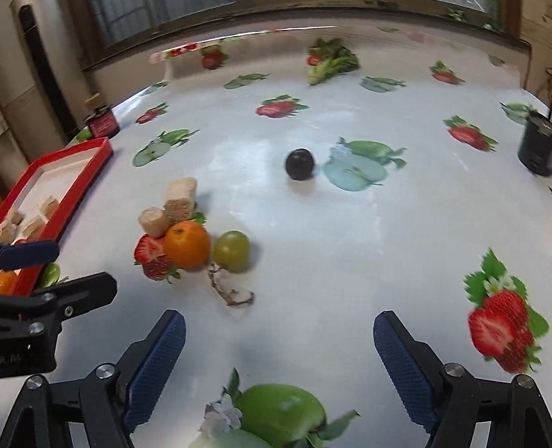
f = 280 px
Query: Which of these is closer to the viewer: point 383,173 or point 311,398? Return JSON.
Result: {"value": "point 311,398"}
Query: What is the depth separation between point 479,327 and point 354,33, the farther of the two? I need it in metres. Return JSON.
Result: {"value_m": 0.329}
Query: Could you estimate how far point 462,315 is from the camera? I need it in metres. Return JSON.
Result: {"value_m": 0.141}
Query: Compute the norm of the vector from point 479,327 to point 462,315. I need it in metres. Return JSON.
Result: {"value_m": 0.015}
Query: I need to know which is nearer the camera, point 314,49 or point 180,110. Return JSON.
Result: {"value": "point 180,110"}
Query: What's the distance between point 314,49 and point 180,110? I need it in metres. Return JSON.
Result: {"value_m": 0.317}
